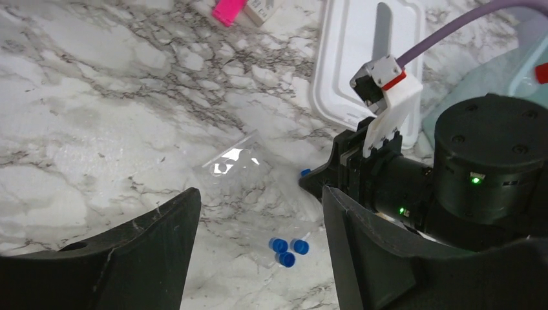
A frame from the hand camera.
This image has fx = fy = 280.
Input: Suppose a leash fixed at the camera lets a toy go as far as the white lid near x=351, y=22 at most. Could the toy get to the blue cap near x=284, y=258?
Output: yes
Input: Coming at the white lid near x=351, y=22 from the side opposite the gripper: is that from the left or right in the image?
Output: right
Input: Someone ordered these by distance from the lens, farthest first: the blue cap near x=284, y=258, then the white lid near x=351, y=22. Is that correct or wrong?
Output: wrong
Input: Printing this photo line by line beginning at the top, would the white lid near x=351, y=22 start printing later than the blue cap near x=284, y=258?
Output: no
